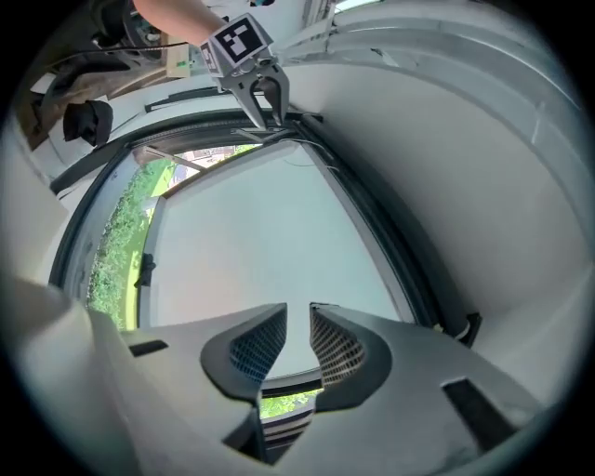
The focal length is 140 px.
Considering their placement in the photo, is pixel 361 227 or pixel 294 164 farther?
pixel 294 164

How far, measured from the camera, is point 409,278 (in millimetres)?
197

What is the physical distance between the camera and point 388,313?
260 millimetres

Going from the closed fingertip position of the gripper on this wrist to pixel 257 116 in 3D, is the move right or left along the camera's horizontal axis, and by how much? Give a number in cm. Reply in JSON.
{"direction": "left", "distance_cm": 6.5}

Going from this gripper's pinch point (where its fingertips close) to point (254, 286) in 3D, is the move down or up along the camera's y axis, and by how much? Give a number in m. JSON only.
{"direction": "down", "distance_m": 0.076}

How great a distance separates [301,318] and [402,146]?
484mm

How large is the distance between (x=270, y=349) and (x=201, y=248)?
435mm

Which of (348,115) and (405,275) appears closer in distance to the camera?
(405,275)

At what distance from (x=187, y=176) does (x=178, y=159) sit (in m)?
0.092

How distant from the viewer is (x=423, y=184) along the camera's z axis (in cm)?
25.3

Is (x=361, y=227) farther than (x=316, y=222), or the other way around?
(x=316, y=222)

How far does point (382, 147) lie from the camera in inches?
12.97

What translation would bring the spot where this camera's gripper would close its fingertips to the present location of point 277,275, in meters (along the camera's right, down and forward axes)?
(-0.043, 0.048, 0.227)

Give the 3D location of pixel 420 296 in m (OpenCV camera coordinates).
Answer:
(0.207, 0.104, 0.181)

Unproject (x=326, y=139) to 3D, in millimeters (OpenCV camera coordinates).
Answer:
(90, -296, 386)

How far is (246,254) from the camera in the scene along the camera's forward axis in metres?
0.369

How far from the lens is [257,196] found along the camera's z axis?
46.4cm

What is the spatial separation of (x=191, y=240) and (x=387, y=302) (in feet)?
1.974

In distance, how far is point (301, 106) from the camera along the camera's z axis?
0.681 meters

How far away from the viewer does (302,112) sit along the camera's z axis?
501mm

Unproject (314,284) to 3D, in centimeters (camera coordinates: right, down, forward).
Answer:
(3.9, 11.7, 31.4)

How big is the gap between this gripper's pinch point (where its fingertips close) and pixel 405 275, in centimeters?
21.3

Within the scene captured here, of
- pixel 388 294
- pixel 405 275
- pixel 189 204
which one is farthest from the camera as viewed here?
pixel 189 204

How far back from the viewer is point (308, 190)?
1.473ft

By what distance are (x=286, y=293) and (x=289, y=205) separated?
253mm

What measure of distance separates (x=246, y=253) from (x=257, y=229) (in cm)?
7.7

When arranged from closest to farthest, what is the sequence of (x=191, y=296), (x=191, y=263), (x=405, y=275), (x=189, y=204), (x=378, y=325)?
(x=378, y=325) < (x=405, y=275) < (x=191, y=296) < (x=191, y=263) < (x=189, y=204)
